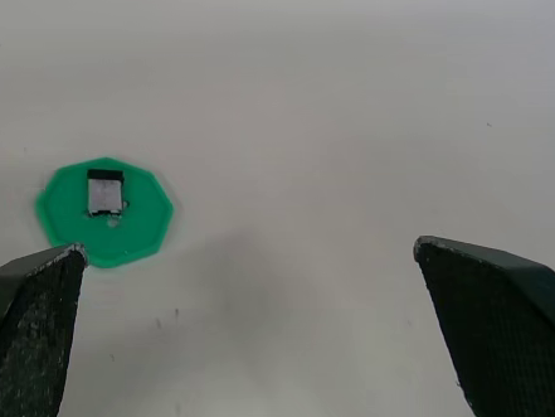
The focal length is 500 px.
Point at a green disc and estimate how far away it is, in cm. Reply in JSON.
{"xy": [105, 212], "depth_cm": 17.5}
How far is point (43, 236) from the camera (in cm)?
17.4
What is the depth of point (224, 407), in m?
0.146
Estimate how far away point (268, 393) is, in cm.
14.9
